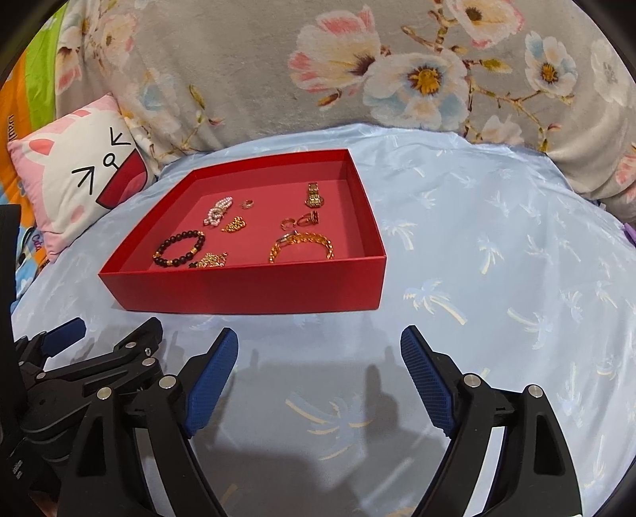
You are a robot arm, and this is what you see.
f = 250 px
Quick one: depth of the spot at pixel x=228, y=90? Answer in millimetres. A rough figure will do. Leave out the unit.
395
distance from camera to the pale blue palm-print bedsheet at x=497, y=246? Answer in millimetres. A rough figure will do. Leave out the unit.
212
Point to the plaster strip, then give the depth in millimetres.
not in view
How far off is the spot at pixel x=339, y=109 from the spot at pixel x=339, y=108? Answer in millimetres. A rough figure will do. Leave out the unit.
4
